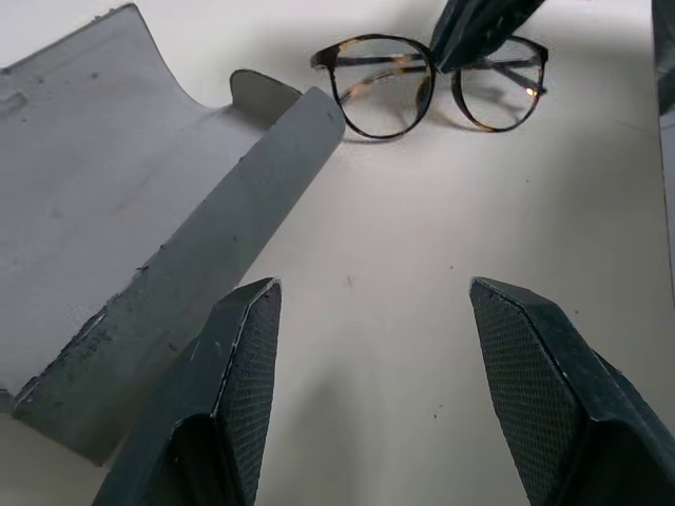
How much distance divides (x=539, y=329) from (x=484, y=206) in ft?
0.399

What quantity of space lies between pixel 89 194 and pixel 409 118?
155 millimetres

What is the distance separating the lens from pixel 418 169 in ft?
0.644

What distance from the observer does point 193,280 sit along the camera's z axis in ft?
0.417

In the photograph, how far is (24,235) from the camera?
15.7cm

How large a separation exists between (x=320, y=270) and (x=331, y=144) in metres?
0.059

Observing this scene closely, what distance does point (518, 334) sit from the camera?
0.077 m

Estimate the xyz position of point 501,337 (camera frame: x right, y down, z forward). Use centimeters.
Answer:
(3.4, 1.7, 8.6)

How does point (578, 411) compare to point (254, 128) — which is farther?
point (254, 128)

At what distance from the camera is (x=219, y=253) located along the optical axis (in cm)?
13.5

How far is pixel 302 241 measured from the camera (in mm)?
167

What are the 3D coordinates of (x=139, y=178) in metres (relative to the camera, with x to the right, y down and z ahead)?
(-0.086, -0.033, 0.180)

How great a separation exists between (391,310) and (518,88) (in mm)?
171

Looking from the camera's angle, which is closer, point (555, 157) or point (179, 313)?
point (179, 313)

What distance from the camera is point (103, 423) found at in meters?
0.106

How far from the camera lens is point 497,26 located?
0.199m

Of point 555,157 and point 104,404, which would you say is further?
point 555,157

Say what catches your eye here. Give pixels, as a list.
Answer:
- glasses (429, 86)
